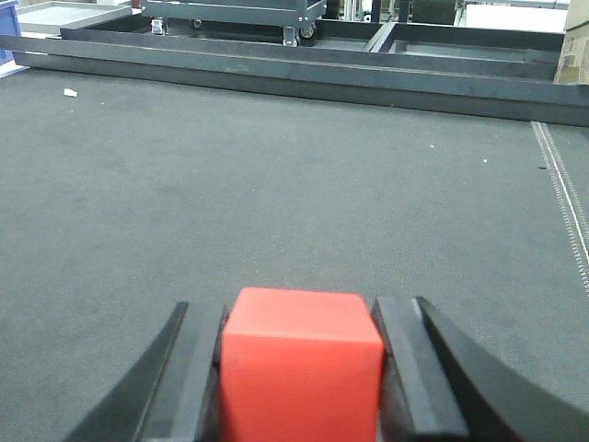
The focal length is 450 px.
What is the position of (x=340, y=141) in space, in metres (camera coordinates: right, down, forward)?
(0.087, -0.119, 0.835)

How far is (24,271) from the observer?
0.53 meters

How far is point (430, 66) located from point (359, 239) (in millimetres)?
684

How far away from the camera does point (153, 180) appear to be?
0.71 m

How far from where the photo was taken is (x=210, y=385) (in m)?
0.08

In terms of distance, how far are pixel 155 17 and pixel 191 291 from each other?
1.55 meters

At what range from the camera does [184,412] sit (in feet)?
0.24

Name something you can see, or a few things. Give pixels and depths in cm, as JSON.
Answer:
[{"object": "magnetic block", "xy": [303, 364], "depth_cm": 9.2}]

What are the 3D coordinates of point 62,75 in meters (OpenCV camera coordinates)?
(-0.577, -0.325, 1.146)

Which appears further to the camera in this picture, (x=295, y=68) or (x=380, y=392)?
(x=295, y=68)

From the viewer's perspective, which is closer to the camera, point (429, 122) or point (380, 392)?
point (380, 392)

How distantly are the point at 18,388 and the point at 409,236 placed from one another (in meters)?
0.45

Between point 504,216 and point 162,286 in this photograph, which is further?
point 504,216

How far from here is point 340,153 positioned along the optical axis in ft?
2.60

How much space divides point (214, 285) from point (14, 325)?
201 mm

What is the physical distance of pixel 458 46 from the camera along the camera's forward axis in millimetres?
1756

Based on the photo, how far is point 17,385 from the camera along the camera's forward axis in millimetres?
401

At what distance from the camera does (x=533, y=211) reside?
2.100 ft
